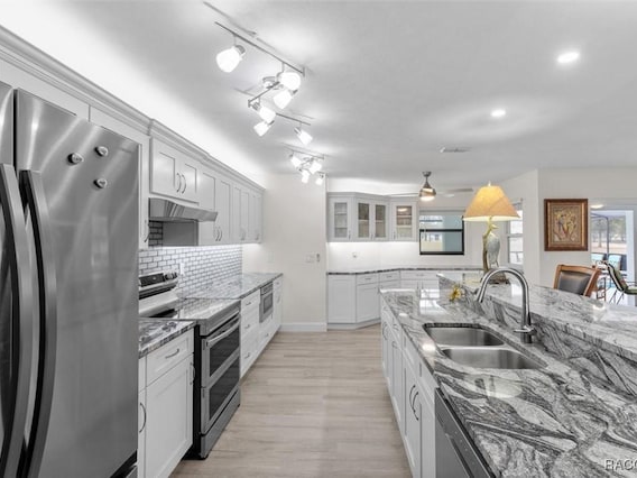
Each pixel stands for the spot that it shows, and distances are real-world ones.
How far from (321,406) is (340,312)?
2.65 m

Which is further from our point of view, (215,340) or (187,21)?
(215,340)

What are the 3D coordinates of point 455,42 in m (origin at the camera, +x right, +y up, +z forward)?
(0.76, 1.08, 1.84)

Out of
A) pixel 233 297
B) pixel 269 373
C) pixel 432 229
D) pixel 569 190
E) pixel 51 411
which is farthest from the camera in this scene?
pixel 432 229

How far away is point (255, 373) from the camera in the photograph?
3.76 meters

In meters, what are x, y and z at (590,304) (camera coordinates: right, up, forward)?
(1.55, -0.37, 1.89)

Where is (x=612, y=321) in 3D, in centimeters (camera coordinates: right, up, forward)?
(133, -37, 149)

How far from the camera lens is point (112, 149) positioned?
1202mm

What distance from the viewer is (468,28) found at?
1.72 metres

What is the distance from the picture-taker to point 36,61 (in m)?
1.47

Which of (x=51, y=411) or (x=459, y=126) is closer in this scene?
(x=51, y=411)

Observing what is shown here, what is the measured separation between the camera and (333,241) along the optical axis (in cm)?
589

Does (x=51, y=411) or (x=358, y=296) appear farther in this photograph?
(x=358, y=296)

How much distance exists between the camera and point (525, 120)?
3055 mm

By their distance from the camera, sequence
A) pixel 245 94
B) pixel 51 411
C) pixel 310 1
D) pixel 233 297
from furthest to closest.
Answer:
1. pixel 233 297
2. pixel 245 94
3. pixel 310 1
4. pixel 51 411

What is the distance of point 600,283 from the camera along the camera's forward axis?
7.07 metres

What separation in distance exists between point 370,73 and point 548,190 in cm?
432

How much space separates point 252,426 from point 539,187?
514cm

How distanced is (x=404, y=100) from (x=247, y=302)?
242 cm

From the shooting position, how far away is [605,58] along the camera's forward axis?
2.01 metres

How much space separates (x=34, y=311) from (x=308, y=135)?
103 inches

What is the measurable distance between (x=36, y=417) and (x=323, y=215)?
4.74 m

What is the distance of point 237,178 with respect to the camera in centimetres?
412
